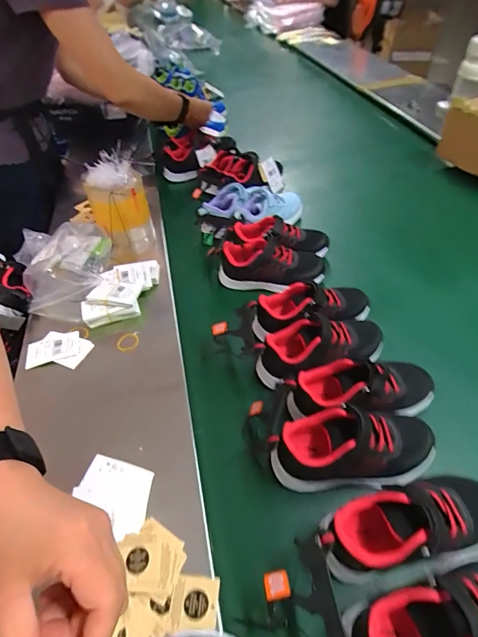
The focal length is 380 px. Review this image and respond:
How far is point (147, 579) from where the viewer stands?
370 mm

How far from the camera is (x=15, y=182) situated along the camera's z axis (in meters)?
0.85

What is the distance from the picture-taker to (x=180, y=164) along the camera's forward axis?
3.328ft

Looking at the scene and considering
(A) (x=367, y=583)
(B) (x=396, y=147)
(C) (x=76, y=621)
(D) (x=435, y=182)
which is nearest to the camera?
(C) (x=76, y=621)

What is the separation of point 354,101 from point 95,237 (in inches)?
46.98

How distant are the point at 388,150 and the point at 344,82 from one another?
0.68 meters

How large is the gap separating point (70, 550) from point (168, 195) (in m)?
0.93

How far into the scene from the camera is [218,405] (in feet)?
1.75

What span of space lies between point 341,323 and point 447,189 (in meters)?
0.55

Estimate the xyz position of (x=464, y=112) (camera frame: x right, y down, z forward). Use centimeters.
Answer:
(47.6, -43.5, 78.9)

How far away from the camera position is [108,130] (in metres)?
1.19

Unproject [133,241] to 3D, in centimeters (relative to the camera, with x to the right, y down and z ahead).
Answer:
(-22.5, -16.5, 80.6)

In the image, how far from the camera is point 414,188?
3.083 ft

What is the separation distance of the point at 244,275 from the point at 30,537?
51.4 cm

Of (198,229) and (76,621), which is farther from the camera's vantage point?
(198,229)

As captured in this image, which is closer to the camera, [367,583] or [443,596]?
[443,596]

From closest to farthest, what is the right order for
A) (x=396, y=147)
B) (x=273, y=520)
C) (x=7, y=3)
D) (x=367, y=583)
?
(x=367, y=583) → (x=273, y=520) → (x=7, y=3) → (x=396, y=147)

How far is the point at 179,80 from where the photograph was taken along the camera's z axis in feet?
4.97

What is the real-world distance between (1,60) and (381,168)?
93.4 cm

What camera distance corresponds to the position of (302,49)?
77.00 inches

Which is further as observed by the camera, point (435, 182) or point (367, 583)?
point (435, 182)

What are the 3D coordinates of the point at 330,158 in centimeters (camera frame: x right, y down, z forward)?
(27.6, -48.4, 113.0)

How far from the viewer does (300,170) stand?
1010 mm
